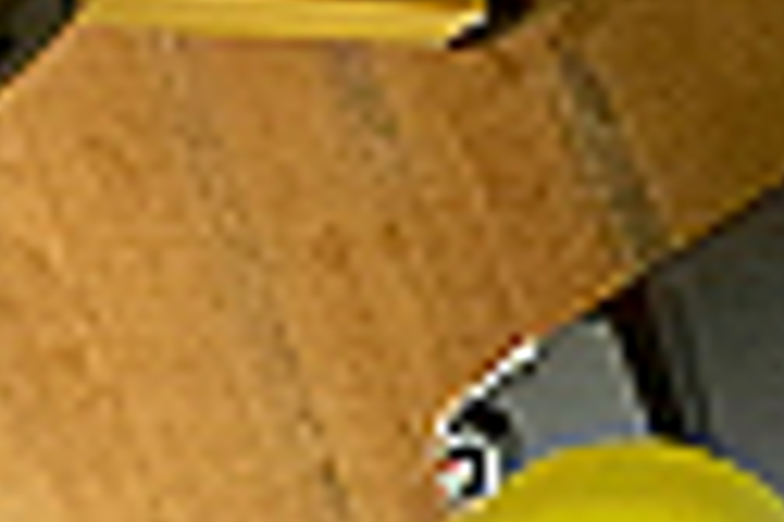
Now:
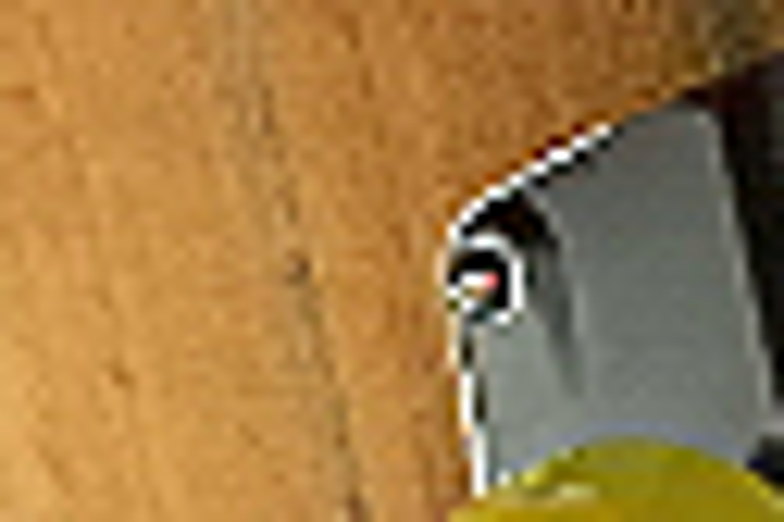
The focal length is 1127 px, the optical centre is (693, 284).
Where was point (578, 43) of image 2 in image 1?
[524, 257]
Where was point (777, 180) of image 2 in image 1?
[665, 363]
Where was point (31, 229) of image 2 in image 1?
[87, 474]
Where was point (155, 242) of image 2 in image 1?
[199, 469]
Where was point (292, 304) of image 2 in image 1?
[326, 504]
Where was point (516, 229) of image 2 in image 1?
[488, 426]
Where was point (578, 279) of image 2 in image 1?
[537, 457]
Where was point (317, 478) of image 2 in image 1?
out of view
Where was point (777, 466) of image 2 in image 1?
out of view
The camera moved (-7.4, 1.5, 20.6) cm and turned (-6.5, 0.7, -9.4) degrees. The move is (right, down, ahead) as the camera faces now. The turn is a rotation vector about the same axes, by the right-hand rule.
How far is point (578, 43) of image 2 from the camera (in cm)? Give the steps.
In image 1: (524, 257)
Lens distortion: small
Without the rotation = (524, 257) rotated by (6.5, -0.7, 9.4) degrees = (525, 100)
Parallax in y = 100 − 43 = 57 px
Pixels from centre = 100 − 284 = -184 px
Depth = (focal length × move down − pixels from centre × move ahead) ÷ parallax = (1127 × 1.5 − (-184) × 20.6) ÷ 57 = (1690.5 − (-3790.4)) ÷ 57 = 5480.9 ÷ 57 = 96.2 cm
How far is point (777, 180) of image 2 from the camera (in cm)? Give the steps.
In image 1: (665, 363)
Lens distortion: small
Without the rotation = (665, 363) rotated by (6.5, -0.7, 9.4) degrees = (649, 229)
Parallax in x = 649 − 777 = -128 px
Pixels from centre = 649 − 693 = -44 px
Depth = (focal length × move right − pixels from centre × move ahead) ÷ parallax = (1127 × (-7.4) − (-44) × 20.6) ÷ (-128) = (-8339.8 − (-906.4)) ÷ (-128) = -7433.4 ÷ (-128) = 58.1 cm
